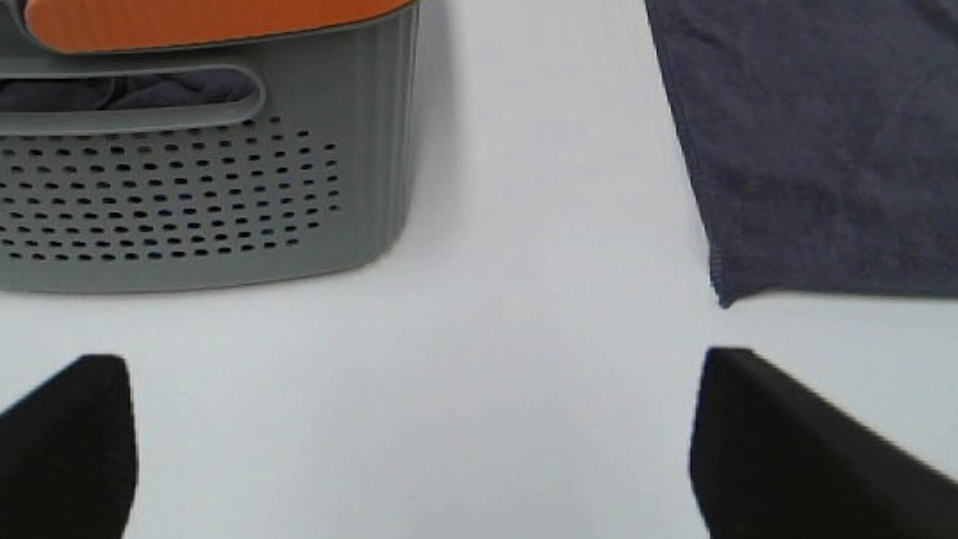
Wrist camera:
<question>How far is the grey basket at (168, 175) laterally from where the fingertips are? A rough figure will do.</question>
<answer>My estimate is 10 cm left.</answer>
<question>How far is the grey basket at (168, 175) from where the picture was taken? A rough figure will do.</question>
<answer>36 cm, roughly.</answer>
